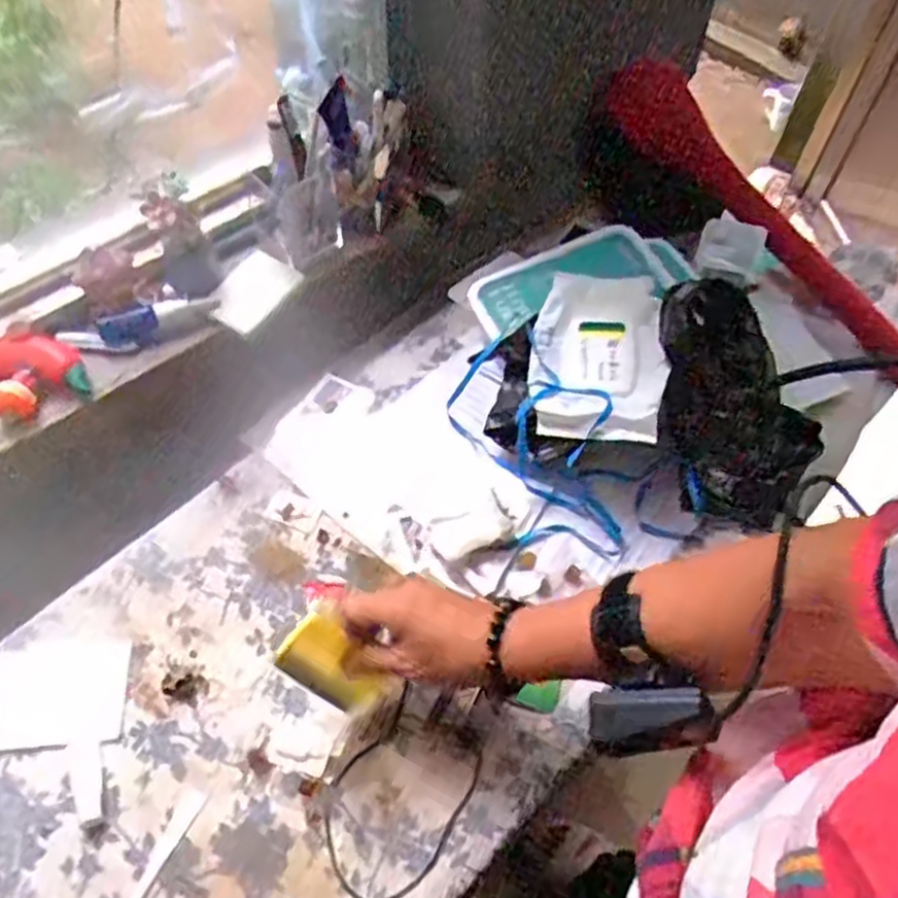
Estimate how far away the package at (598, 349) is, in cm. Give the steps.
Opposite edges: (599, 278), (599, 439)
Actual size: about 14.7 cm
Size in pixels = 439 - 278 = 161 px
Focal length: about 780 px
Depth = focal length * actual size / size in pixels = 780 * 14.7 / 161 = 71.2 cm
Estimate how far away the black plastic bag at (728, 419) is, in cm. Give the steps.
Opposite edges: (677, 284), (770, 528)
Actual size: about 23.2 cm
Size in pixels = sqrt((770 - 677)^2 + (528 - 284)^2) = 261 px
Depth = focal length * actual size / size in pixels = 780 * 23.2 / 261 = 69.3 cm
